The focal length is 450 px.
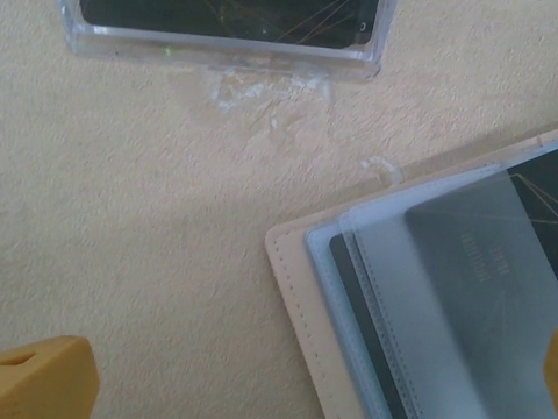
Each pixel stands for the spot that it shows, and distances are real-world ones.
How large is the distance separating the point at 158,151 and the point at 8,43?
6.3 centimetres

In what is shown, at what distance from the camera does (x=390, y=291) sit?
0.131m

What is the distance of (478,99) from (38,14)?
6.17 inches

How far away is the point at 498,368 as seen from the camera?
12.8 cm

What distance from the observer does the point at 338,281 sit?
13.2 centimetres

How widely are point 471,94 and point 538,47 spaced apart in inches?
1.44

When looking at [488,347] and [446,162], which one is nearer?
[488,347]

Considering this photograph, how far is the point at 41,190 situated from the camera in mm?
145

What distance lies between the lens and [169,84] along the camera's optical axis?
0.153 m

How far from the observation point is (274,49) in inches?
5.96

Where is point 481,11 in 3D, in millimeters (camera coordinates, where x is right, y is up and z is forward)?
(78, 77, 165)

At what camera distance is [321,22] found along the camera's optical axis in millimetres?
141

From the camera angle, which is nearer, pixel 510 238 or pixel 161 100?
pixel 510 238

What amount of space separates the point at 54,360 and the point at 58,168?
0.078m

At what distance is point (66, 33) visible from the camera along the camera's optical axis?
0.152 m

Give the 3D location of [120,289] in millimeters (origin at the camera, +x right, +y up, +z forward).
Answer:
(-47, -24, 141)

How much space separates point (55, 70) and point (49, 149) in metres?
0.028

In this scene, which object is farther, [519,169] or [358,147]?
[358,147]

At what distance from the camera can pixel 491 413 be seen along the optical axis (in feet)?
0.414

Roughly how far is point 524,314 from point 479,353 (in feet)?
0.056

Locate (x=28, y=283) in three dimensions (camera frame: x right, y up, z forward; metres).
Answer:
(-0.074, -0.022, 0.140)
